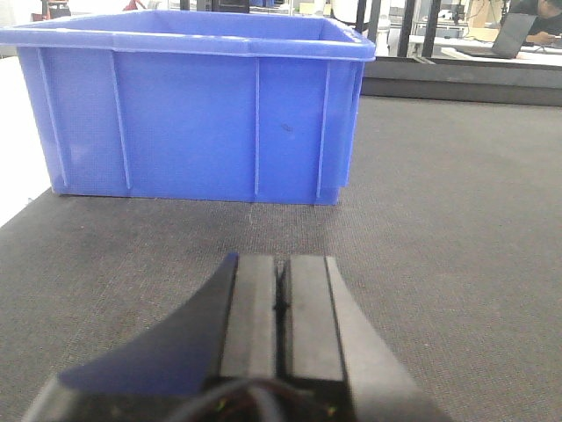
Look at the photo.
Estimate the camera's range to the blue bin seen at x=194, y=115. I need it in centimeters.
approximately 42.8 centimeters
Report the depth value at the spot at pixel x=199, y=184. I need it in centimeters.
approximately 46.5 centimeters
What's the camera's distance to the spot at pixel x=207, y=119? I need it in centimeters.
approximately 43.0 centimeters
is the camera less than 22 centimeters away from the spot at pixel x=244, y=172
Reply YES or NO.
NO
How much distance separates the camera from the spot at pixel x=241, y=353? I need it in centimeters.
approximately 7.3 centimeters
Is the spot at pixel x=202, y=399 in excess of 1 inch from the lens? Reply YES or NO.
YES
